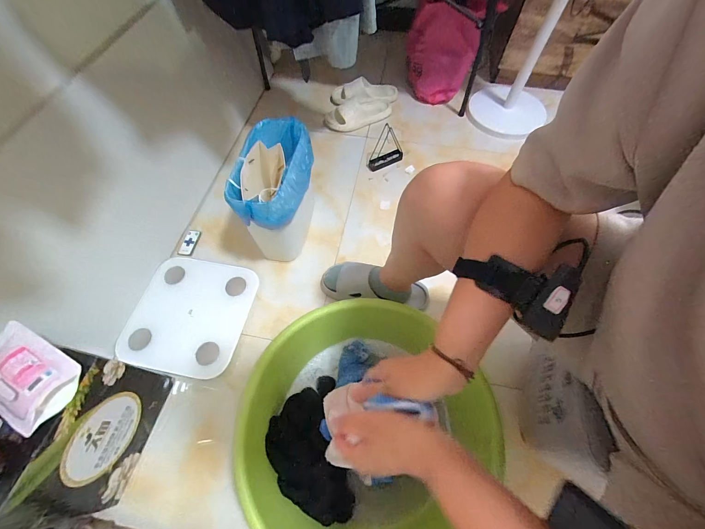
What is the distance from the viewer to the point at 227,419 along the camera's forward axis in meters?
0.678

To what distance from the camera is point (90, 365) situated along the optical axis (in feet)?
1.613

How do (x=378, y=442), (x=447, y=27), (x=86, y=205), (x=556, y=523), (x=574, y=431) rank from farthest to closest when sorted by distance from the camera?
1. (x=447, y=27)
2. (x=86, y=205)
3. (x=574, y=431)
4. (x=378, y=442)
5. (x=556, y=523)

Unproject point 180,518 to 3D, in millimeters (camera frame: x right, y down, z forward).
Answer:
(-342, 503, 591)

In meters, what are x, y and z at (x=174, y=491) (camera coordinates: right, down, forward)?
(-0.367, 0.467, 0.615)

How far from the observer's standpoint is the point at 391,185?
39.34 inches

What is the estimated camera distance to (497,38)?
3.495 feet

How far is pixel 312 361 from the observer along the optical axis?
0.701 metres

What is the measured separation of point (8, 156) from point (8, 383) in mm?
441

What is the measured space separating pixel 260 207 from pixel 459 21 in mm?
967

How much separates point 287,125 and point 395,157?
43.4 centimetres

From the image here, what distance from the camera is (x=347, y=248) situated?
85.1 cm

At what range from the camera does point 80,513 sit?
1.779 ft

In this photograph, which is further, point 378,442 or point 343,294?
point 343,294

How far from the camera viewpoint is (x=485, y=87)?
3.812 feet

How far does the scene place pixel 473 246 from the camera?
342 mm

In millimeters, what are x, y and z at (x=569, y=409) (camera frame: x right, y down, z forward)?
(346, 231, 475)

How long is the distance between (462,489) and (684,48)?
1.099 feet

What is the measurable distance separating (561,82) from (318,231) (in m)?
1.128

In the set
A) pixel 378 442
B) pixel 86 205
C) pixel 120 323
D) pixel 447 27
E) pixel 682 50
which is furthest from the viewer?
pixel 447 27

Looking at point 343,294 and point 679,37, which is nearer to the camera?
point 679,37

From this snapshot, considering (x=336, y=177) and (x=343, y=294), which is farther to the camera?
(x=336, y=177)

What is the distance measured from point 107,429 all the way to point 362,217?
747 millimetres
